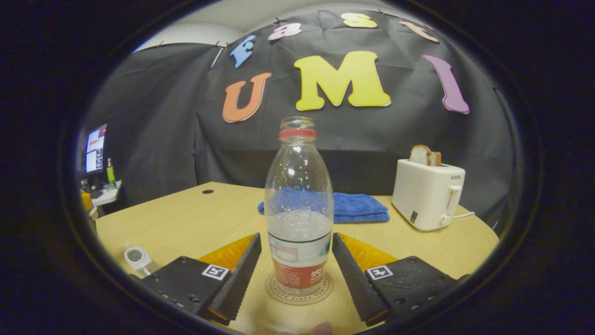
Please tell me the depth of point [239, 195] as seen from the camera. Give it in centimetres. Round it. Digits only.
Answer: 53
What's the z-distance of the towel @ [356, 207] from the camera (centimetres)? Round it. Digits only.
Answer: 35
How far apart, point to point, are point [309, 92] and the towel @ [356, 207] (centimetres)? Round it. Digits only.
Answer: 48
